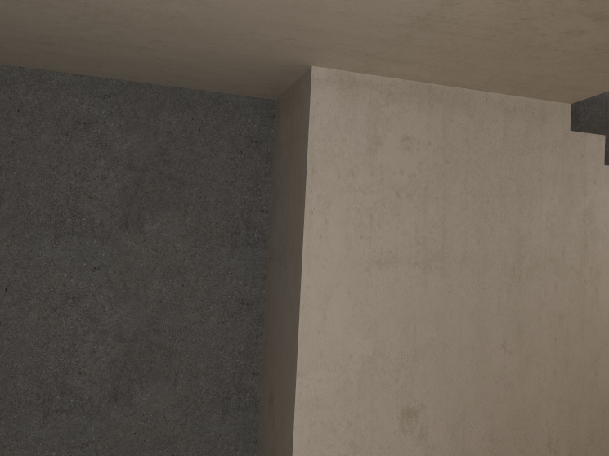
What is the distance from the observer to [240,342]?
4425 millimetres

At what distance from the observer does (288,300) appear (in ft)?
12.9

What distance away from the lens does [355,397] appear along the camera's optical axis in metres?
3.77

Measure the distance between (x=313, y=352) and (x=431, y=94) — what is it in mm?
1546

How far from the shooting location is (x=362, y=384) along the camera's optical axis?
3.78 metres

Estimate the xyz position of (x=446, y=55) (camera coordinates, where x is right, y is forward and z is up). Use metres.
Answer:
(0.69, 3.49, 0.83)

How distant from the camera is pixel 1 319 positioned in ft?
13.4

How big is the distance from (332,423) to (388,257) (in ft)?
3.01

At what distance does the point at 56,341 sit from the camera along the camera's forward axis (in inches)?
163

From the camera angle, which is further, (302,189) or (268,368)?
(268,368)

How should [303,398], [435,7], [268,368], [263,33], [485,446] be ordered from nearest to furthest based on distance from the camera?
[435,7], [263,33], [303,398], [485,446], [268,368]

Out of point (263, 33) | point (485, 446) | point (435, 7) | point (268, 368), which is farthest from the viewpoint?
point (268, 368)

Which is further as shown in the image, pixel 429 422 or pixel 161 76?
pixel 161 76

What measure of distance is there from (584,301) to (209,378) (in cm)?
227

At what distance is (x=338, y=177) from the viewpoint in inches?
150

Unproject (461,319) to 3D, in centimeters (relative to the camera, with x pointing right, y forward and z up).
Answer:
(87, 396, -50)

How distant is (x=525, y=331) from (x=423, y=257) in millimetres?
763

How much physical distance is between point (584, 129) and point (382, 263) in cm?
229

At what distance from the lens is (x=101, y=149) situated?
427 cm

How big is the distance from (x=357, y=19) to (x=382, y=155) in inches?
37.9

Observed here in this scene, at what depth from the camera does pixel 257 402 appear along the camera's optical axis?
4.43 m

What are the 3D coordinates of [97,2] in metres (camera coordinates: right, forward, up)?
(-0.85, 3.08, 0.94)

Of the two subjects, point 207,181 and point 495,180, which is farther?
point 207,181
